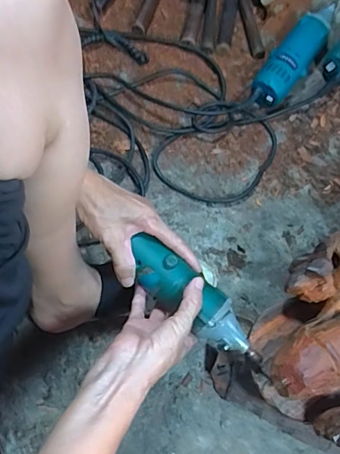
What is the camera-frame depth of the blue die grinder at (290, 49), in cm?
68.8
